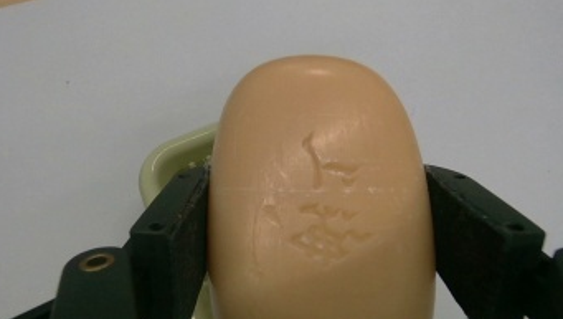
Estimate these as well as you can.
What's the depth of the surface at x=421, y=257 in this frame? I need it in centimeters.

7.9 cm from the camera.

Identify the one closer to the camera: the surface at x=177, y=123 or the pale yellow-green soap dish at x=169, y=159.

The pale yellow-green soap dish at x=169, y=159 is in front.

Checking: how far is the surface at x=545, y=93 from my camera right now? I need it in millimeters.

230 mm.

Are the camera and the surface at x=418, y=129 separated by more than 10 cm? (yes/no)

yes

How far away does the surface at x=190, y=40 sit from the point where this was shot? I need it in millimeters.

It's roughly 244 mm from the lens.

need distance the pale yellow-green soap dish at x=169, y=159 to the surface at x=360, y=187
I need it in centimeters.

The distance is about 11.1 cm.

